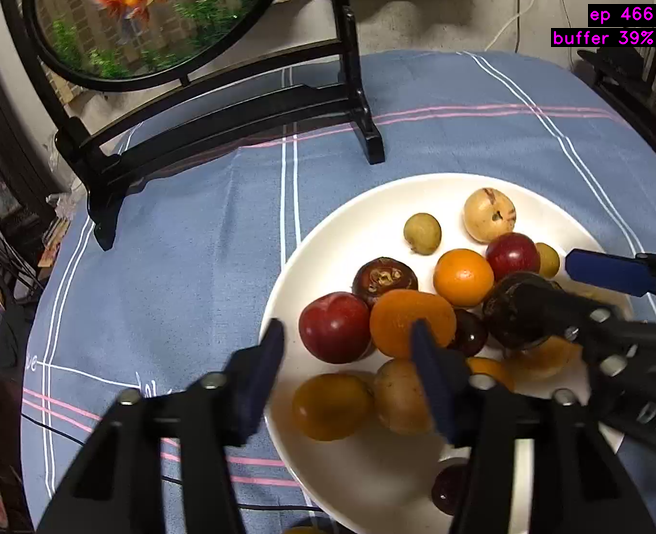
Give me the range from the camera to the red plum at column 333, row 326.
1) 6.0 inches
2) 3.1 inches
1)

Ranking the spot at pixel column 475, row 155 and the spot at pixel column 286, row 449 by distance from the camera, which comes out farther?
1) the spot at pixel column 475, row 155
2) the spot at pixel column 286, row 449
1)

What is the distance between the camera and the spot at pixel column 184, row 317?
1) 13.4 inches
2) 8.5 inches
2)

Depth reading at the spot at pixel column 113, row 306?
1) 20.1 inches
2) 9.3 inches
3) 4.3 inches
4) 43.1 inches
2)

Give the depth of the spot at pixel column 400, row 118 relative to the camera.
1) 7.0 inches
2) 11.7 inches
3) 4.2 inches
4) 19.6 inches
2)

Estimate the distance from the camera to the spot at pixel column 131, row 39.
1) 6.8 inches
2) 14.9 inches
1)

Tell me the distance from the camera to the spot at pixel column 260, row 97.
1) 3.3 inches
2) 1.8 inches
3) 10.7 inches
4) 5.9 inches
3)

